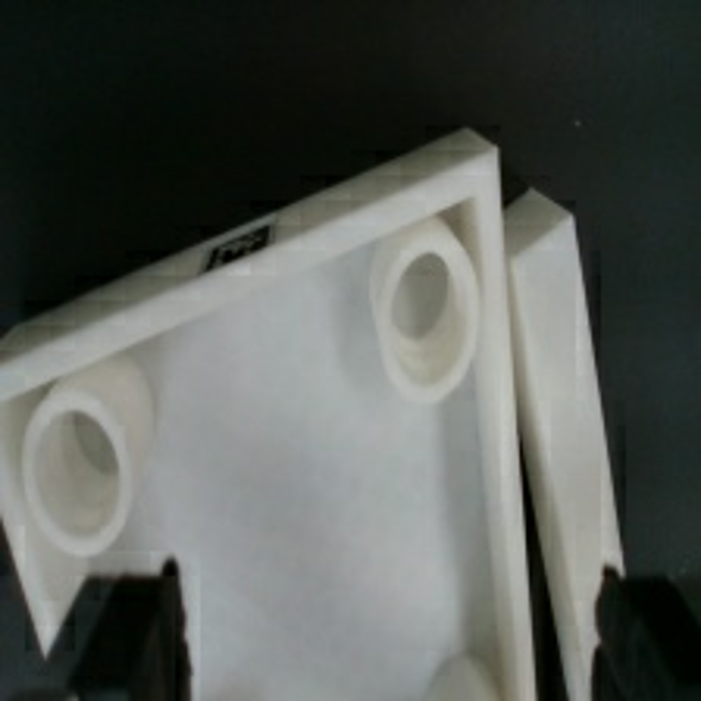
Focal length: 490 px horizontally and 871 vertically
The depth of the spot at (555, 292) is 6.4 inches.
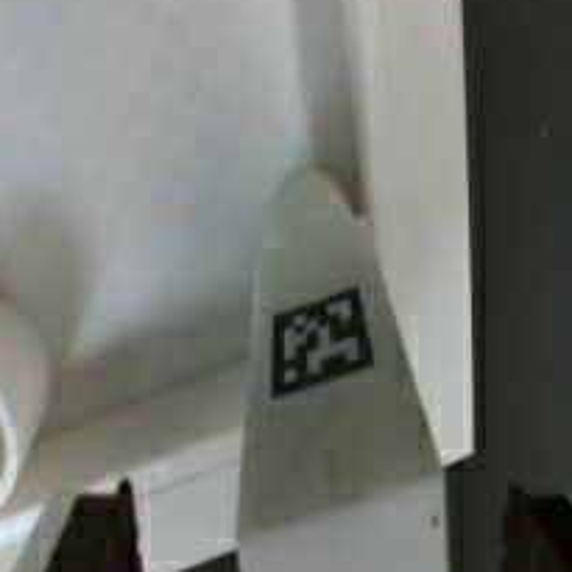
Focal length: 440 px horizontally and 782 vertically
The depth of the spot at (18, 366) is 5.7 inches.
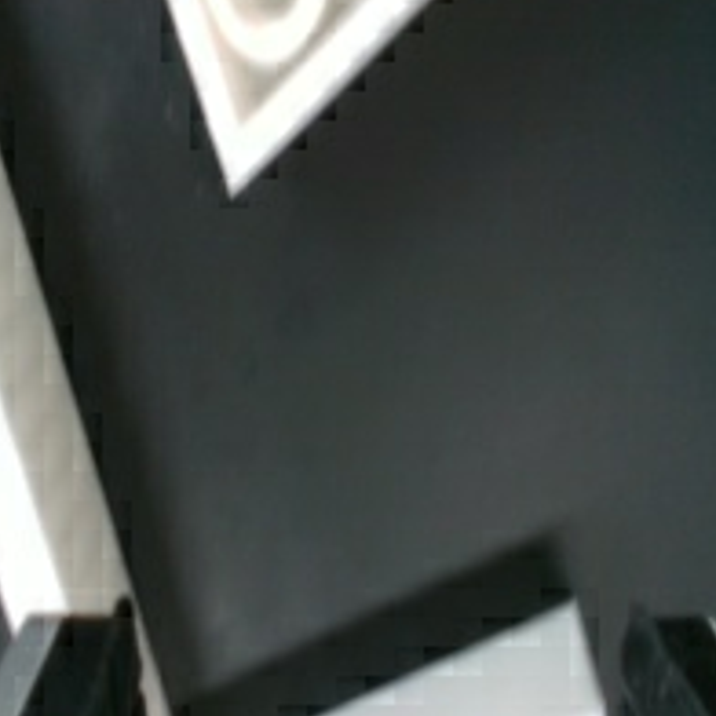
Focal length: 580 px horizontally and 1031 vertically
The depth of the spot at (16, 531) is 6.8 inches.
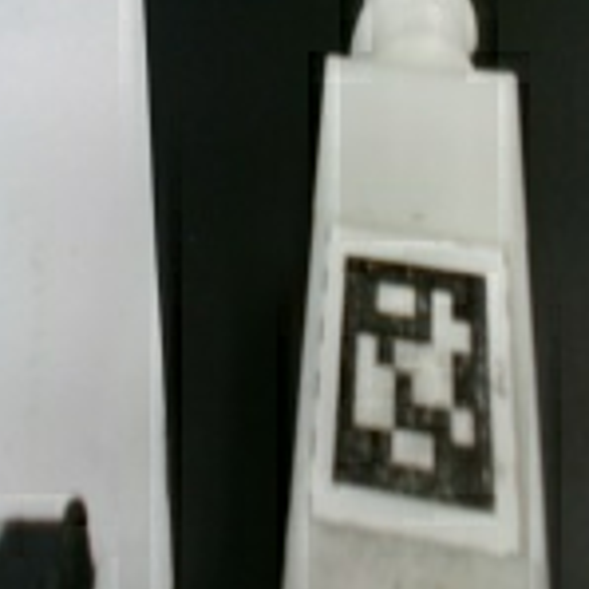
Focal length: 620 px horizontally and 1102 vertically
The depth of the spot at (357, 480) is 3.0 inches.
